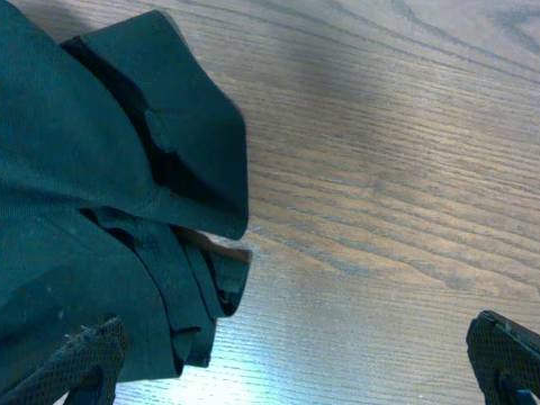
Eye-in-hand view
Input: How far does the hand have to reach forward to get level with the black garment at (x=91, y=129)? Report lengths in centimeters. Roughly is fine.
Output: 15
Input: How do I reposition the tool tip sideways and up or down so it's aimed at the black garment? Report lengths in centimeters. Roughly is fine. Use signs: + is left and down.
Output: [13, -1]
